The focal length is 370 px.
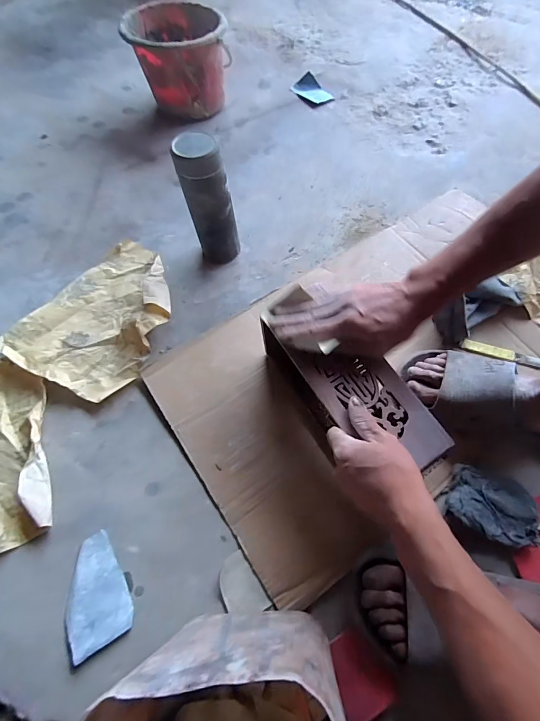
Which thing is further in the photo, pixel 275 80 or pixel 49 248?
pixel 275 80

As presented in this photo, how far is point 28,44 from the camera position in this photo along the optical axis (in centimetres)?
104.6

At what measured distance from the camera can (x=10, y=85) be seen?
96.6 centimetres

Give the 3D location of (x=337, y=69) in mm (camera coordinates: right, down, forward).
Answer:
(188, -800, 949)

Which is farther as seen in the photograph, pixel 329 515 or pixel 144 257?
pixel 144 257

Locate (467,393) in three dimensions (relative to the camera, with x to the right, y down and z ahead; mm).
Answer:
(263, 41, 468)

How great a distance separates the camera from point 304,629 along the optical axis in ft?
1.238

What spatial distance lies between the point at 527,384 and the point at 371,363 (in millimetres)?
213

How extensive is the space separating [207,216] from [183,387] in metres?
0.267

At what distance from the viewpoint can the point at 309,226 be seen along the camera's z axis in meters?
0.711

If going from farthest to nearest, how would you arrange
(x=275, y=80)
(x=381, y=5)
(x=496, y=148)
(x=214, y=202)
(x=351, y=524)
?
(x=381, y=5)
(x=275, y=80)
(x=496, y=148)
(x=214, y=202)
(x=351, y=524)

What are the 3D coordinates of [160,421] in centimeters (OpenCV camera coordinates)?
(-14.8, 8.2, 56.5)

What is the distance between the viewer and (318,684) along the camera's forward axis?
284 millimetres

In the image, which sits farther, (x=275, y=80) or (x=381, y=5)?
(x=381, y=5)

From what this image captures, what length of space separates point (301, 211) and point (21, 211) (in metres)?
0.534

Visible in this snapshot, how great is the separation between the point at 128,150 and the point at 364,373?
75.2 cm

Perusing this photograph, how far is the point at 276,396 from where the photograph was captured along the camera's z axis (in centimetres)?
55.5

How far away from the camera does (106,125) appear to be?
0.882 m

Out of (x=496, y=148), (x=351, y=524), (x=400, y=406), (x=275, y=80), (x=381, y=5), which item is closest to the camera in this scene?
(x=400, y=406)

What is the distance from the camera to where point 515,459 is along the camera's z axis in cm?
48.2

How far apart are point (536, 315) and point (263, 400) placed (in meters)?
0.470

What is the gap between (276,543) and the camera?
48.4 cm

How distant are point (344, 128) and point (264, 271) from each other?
0.467m
